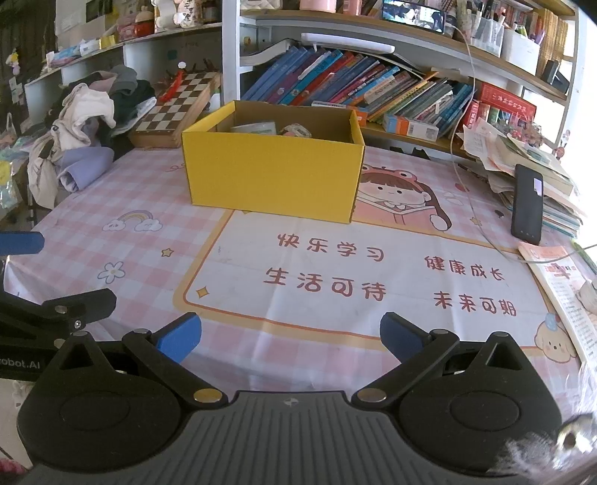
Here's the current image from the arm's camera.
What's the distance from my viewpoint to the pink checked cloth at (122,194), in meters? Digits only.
0.434
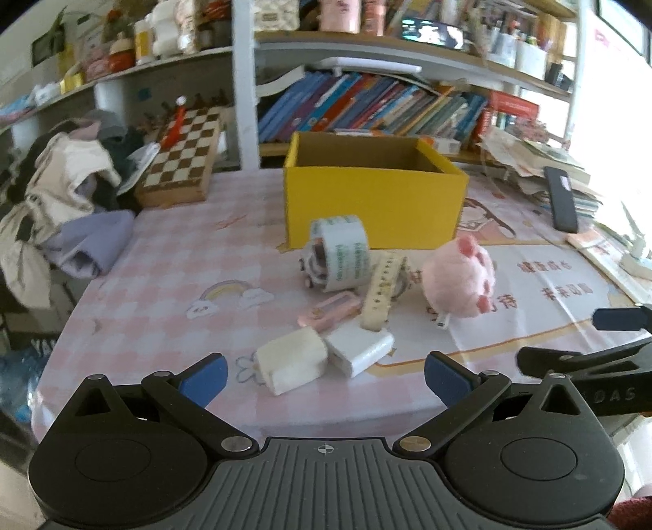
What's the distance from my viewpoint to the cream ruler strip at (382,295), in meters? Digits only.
0.266
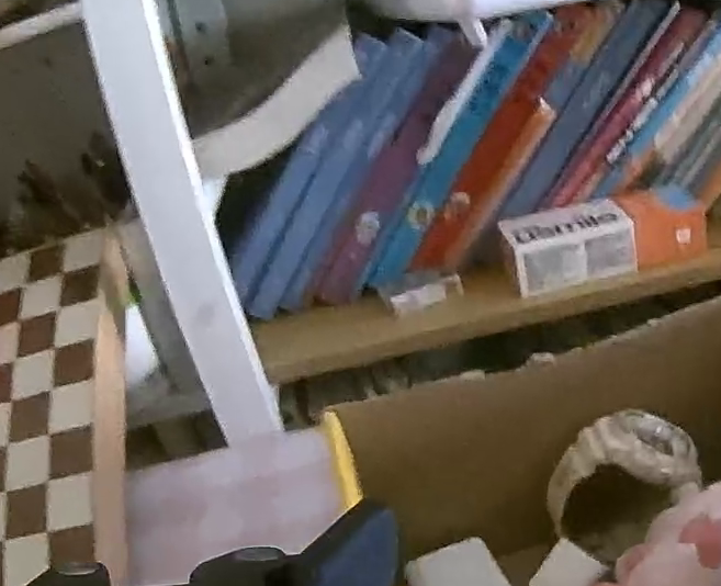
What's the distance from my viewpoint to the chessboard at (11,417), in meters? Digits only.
0.475
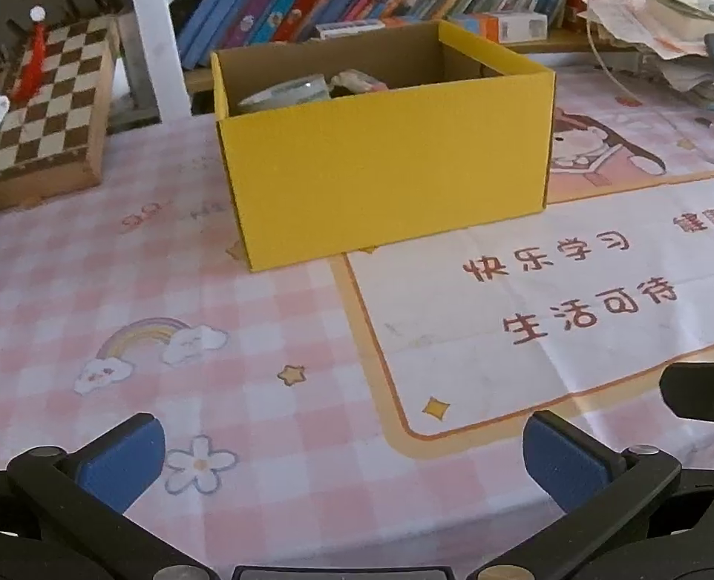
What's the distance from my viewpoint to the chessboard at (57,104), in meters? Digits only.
0.547
